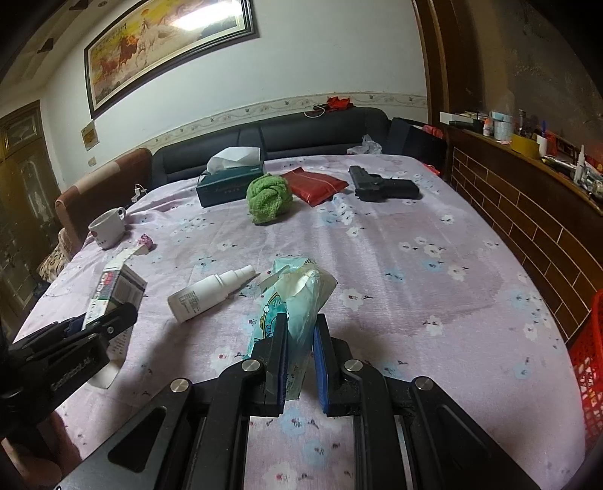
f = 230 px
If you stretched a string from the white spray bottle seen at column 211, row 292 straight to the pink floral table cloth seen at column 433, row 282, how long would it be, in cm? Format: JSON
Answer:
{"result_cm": 22.8}
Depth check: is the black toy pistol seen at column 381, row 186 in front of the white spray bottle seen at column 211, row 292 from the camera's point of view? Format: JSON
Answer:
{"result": false}
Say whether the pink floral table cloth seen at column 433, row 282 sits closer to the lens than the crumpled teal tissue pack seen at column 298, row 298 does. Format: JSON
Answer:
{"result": false}
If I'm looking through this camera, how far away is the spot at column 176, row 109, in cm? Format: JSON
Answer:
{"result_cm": 142.5}
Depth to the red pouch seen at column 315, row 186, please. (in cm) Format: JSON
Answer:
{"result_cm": 40.6}
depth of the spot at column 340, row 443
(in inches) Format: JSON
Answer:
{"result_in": 4.5}
